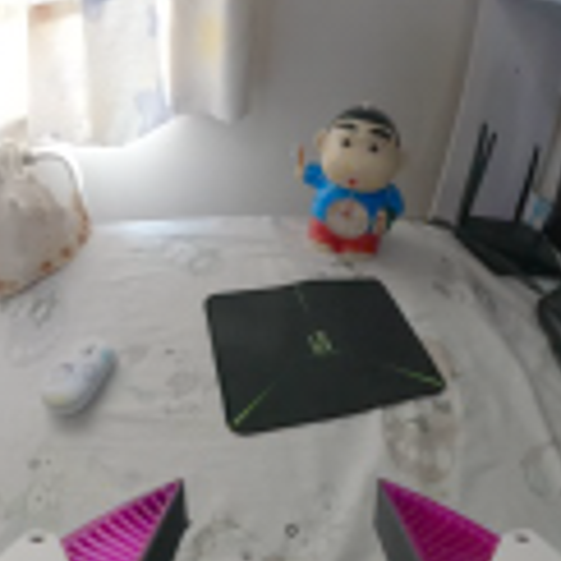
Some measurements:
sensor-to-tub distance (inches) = can't see any tub
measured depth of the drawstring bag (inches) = 17.7
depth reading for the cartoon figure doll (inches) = 20.3
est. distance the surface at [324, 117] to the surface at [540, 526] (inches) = 32.2
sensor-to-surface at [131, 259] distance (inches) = 22.2
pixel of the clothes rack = clothes rack not found
